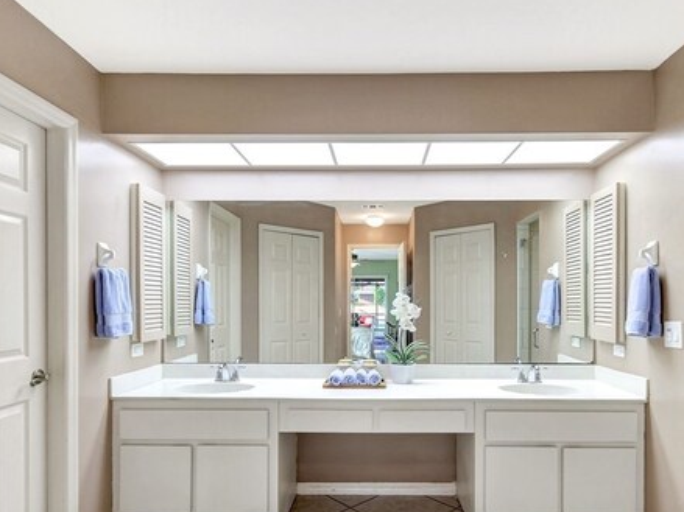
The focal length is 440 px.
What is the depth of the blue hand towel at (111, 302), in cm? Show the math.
Endpoints: (110, 266), (113, 338)
Real size: about 35.0 cm
Apparent size = sqrt((113 - 110)^2 + (338 - 266)^2) = 72 px
Distance = focal length * real size / apparent size = 440 * 35.0 / 72 = 213.9 cm
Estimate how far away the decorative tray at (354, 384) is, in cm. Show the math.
Endpoints: (322, 384), (385, 383)
Real size: about 36.9 cm
Apparent size = sqrt((385 - 322)^2 + (384 - 383)^2) = 63 px
Distance = focal length * real size / apparent size = 440 * 36.9 / 63 = 257.7 cm
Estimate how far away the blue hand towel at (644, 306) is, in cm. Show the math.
Endpoints: (645, 265), (645, 338)
Real size: about 34.6 cm
Apparent size = 338 - 265 = 73 px
Distance = focal length * real size / apparent size = 440 * 34.6 / 73 = 208.5 cm
